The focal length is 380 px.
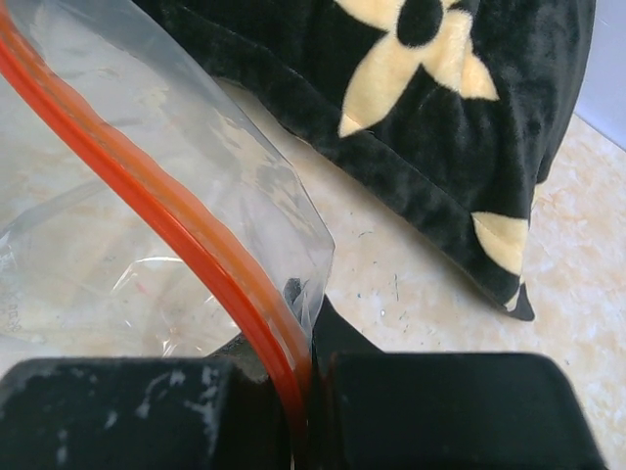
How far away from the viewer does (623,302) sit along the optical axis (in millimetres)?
440

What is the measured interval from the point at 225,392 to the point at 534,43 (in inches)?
12.53

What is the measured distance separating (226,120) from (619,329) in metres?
0.47

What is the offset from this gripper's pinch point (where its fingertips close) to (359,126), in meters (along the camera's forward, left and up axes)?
(0.138, -0.039, 0.104)

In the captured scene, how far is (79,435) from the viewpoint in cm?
3.0

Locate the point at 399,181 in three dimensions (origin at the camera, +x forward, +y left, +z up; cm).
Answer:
(30.2, -6.8, 4.4)

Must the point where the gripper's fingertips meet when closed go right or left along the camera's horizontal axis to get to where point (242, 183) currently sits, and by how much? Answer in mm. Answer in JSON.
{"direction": "left", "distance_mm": 55}

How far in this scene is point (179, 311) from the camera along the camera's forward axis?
0.916ft

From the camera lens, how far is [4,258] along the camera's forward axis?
254 millimetres

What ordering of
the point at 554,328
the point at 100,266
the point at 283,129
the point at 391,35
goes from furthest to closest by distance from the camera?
the point at 554,328 → the point at 283,129 → the point at 100,266 → the point at 391,35

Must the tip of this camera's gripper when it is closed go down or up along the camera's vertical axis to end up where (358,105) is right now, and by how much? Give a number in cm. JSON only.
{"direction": "up", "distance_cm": 11.7}

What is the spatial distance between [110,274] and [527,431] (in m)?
0.29

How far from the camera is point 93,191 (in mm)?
286

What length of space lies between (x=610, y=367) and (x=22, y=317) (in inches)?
21.04

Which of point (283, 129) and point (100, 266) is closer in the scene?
point (100, 266)

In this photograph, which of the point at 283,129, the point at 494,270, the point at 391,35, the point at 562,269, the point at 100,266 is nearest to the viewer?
the point at 391,35

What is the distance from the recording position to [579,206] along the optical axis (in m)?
0.47

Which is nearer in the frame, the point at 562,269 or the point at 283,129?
the point at 283,129

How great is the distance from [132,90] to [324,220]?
18.9cm

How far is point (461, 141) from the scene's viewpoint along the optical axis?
0.27 m

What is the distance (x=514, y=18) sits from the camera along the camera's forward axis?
25.9 cm

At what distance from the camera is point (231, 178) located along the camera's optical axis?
0.32 metres

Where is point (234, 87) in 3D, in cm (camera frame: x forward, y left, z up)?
(35.2, 7.2, 13.8)

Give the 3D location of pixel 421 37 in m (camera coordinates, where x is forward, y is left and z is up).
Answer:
(0.247, -0.070, 0.130)

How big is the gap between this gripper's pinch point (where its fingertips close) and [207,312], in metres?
0.16

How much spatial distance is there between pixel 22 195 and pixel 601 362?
55.1 centimetres

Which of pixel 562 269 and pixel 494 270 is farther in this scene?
pixel 562 269
